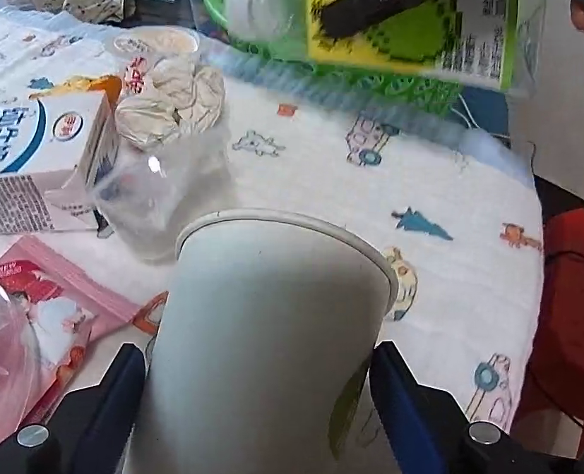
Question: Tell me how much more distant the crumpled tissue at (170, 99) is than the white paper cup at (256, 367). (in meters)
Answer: 0.115

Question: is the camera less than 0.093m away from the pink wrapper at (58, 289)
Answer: nope

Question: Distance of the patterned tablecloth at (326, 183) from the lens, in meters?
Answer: 0.227

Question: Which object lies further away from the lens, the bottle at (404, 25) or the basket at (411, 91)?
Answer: basket

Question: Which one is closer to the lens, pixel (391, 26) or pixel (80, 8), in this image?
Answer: pixel (391, 26)

